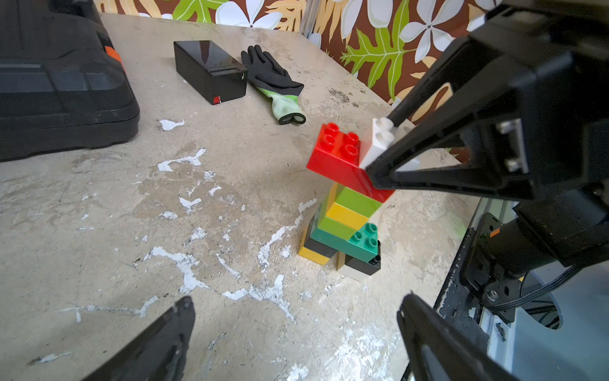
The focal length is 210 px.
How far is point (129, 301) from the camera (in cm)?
16.8
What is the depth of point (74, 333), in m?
0.148
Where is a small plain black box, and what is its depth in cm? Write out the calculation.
Position in the image: (214, 73)
Edge pixels: (192, 86), (225, 51)
Size in pixels = sqrt((225 - 192)**2 + (86 - 51)**2) = 48 px
True size ~ 7.8 cm
Depth = focal length * true size / size in pixels = 210 * 7.8 / 48 = 34.1 cm
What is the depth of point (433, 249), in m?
0.316
